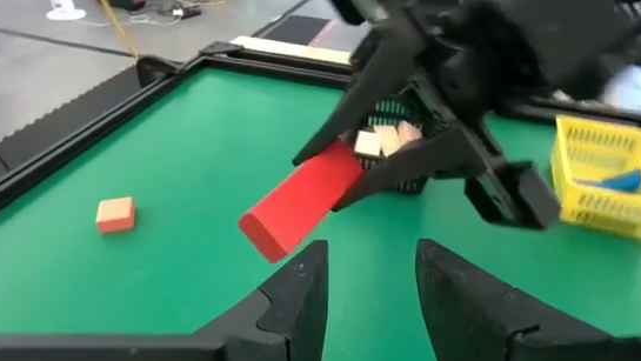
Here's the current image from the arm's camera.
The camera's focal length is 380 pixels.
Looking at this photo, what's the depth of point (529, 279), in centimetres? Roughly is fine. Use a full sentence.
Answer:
The range from the camera to point (529, 279) is 33 cm.
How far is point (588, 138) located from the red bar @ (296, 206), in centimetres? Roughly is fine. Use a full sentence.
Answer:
A straight line from point (588, 138) to the red bar @ (296, 206) would be 46 cm long.
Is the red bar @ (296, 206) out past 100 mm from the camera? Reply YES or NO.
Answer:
YES.
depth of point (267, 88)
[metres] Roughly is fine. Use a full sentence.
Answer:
Seen from the camera, point (267, 88) lies at a depth of 0.63 m.
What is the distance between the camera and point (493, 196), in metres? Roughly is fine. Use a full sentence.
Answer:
Point (493, 196) sits 0.21 m from the camera.
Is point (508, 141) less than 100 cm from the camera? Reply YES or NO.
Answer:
YES.
